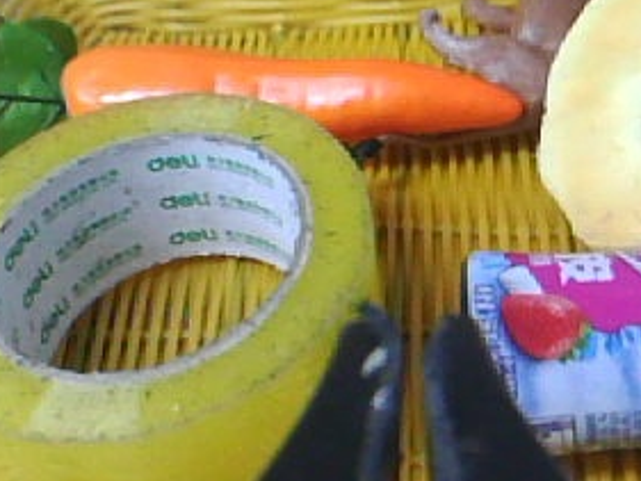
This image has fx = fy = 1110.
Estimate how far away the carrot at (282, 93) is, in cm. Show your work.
Real size ≈ 14.6 cm
Edges: (62, 78), (524, 110)
Size in pixels = √((524 − 62)² + (110 − 78)²) = 463 px
Distance from the camera = focal length × real size / size in pixels = 1110 × 14.6 / 463 = 35.0 cm
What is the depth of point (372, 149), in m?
0.355
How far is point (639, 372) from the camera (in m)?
0.241
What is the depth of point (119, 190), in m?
0.313
